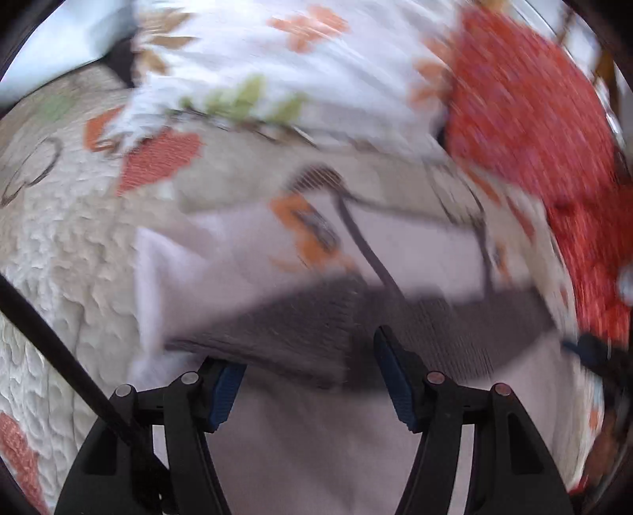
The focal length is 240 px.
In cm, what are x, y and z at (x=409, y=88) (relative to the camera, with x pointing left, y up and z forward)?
(-10.9, 20.0, 20.5)

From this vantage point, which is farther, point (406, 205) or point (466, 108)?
point (466, 108)

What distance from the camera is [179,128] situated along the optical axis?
19.6 centimetres

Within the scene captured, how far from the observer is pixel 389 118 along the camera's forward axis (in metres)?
0.235

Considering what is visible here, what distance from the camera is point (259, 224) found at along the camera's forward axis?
0.586 ft

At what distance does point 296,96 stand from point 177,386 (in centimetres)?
25.4

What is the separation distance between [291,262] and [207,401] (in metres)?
0.117

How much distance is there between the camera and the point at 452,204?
0.256m

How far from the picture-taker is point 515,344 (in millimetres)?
168

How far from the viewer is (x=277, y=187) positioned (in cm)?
19.8

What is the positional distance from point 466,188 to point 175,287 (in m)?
0.363

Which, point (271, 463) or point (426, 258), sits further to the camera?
point (426, 258)

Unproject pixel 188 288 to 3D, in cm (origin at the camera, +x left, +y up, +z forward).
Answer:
(7.4, -1.4, 13.0)

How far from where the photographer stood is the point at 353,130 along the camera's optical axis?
0.793 feet

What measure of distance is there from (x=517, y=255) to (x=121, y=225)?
0.458 meters

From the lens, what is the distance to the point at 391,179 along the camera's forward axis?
0.242 m

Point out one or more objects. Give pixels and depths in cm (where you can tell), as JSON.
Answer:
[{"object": "garment", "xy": [221, 261], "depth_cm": 15.8}, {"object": "grey band", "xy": [301, 332]}]
